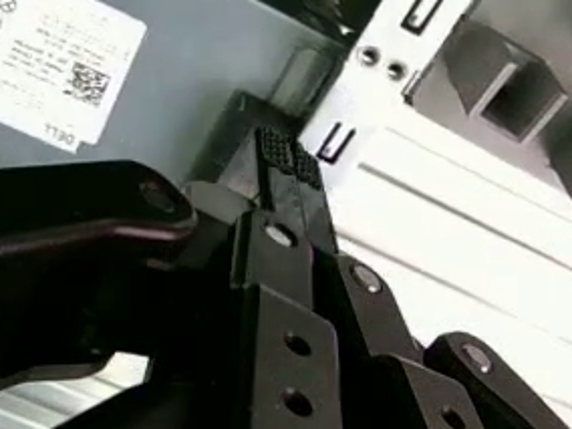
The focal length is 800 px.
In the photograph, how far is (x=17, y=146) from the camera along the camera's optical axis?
212mm

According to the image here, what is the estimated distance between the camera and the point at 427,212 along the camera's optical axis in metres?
0.413

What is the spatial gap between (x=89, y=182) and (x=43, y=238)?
0.64 inches

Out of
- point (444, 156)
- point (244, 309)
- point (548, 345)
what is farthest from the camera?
point (548, 345)

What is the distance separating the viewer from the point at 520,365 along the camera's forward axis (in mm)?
467

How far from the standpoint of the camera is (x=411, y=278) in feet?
1.425

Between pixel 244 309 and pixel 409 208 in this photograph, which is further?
pixel 409 208

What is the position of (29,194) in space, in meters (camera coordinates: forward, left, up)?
(0.098, 0.032, 0.003)

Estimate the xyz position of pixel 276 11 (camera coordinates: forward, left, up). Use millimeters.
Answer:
(195, 2, 49)

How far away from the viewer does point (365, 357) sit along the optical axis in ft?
0.354

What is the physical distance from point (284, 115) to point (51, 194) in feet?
0.365

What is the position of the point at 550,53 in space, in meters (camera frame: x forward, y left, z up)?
(0.361, -0.116, 0.071)

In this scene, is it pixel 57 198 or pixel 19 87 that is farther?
pixel 19 87

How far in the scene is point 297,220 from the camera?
0.447 ft

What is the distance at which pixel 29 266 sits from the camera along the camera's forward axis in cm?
9.3

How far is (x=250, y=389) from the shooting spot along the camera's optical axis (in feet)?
0.267

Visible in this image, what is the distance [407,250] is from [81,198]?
335mm

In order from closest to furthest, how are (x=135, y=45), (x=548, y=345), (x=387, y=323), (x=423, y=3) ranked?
1. (x=387, y=323)
2. (x=423, y=3)
3. (x=135, y=45)
4. (x=548, y=345)

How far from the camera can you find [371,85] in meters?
0.189

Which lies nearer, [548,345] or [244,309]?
[244,309]

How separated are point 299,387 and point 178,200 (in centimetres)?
4.0

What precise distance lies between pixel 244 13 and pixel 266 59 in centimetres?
1.3

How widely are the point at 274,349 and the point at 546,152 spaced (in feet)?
1.072
